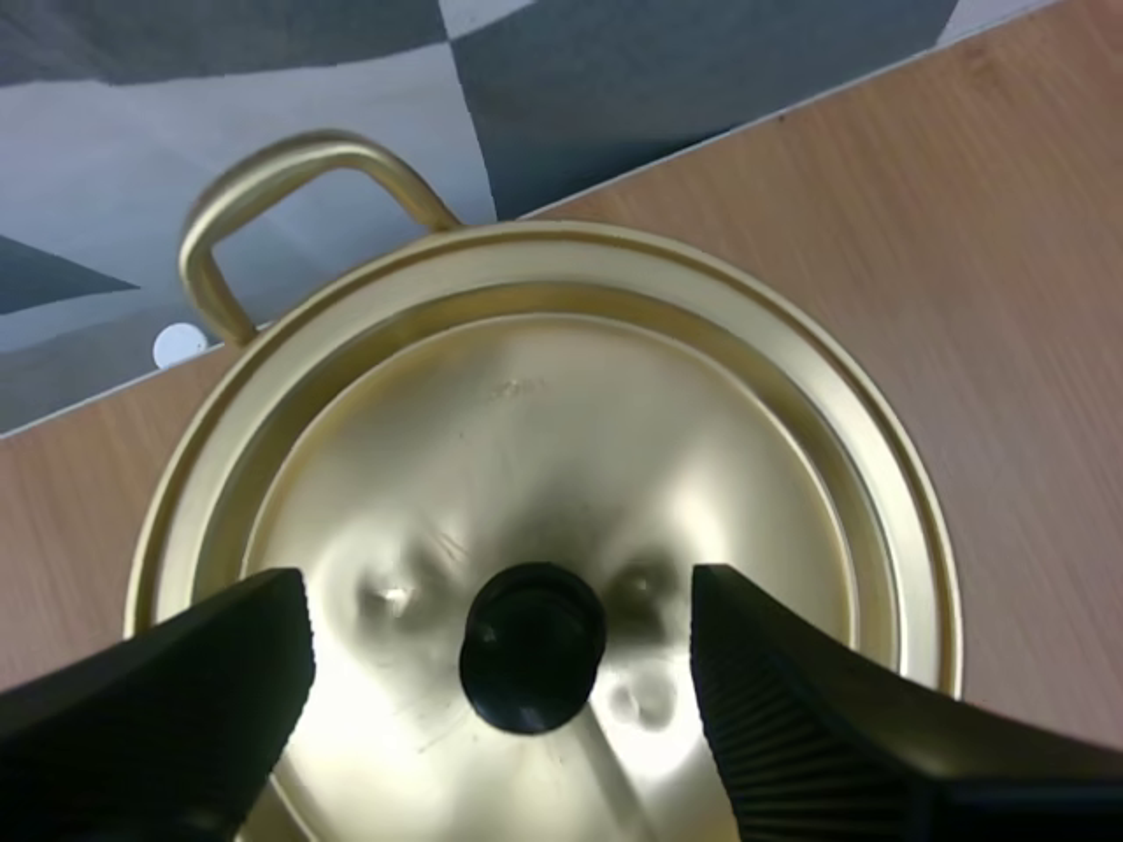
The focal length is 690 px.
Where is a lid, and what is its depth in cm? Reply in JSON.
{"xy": [586, 402], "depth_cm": 15.1}
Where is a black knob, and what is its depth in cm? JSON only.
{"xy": [532, 649], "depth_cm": 12.0}
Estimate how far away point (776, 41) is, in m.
0.198
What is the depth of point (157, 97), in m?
0.147
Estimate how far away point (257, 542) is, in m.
0.150
